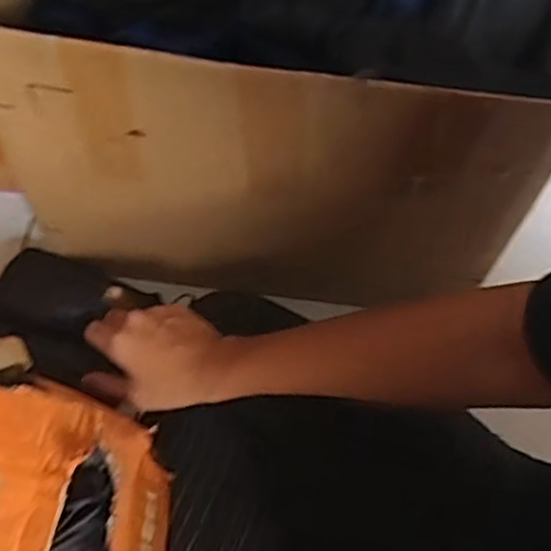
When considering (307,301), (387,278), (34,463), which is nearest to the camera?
(34,463)

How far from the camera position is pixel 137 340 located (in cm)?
57.2

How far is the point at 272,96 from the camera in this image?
18.24 inches

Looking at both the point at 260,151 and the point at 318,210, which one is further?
the point at 318,210

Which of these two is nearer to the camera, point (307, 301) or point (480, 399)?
point (480, 399)

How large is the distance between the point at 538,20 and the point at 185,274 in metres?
0.389

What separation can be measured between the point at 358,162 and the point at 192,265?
0.236 metres

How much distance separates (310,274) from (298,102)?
0.254 meters

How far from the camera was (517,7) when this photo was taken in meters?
0.512

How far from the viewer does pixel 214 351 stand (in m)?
0.553

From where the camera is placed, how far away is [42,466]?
0.410m

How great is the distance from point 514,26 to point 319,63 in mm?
148

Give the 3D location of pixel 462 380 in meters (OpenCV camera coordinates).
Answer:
(0.113, 0.062, 0.455)

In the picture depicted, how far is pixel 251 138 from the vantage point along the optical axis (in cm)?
50.5

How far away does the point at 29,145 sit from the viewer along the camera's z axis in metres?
0.560

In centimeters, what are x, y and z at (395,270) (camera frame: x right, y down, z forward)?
(10.8, -0.6, 66.5)

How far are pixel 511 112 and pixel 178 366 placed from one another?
0.300 metres

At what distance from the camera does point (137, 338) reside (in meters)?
0.572

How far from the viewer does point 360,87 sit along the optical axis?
1.463 ft

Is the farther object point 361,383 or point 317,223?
point 317,223

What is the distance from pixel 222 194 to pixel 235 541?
252 mm

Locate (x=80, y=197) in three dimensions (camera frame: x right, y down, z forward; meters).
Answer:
(-0.166, -0.067, 0.609)

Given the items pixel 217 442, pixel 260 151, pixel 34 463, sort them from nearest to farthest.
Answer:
pixel 34 463 < pixel 260 151 < pixel 217 442
